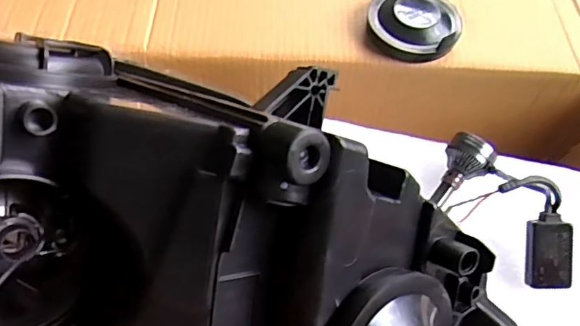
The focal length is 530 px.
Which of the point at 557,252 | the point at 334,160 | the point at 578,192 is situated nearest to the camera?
the point at 334,160

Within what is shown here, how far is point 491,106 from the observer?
0.491m

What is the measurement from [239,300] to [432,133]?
34.7cm

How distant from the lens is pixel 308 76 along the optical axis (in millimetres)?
282

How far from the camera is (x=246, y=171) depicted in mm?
209

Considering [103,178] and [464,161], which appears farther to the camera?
[464,161]

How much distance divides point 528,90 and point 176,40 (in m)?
0.316

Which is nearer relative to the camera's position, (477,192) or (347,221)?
(347,221)

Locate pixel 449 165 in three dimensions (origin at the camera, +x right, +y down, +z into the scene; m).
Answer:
(0.118, 0.002, 0.389)

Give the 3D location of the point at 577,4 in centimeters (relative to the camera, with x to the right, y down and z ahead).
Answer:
(26.7, -14.7, 48.6)

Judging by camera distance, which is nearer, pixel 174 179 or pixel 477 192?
pixel 174 179

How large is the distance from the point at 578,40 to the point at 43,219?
17.38 inches

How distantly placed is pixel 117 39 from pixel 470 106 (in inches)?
12.59

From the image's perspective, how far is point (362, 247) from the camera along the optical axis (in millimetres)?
226

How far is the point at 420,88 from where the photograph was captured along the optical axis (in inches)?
18.47

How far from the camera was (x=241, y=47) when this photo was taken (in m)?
0.450

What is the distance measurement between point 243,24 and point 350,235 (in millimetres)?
295

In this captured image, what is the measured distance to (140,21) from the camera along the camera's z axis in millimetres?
460

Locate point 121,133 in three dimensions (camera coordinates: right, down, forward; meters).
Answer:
(-0.066, -0.012, 0.210)

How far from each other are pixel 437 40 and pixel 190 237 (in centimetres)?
30.2

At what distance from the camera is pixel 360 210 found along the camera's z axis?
21.9 centimetres

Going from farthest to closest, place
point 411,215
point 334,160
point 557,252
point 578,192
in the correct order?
1. point 578,192
2. point 557,252
3. point 411,215
4. point 334,160

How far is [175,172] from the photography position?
21.3cm
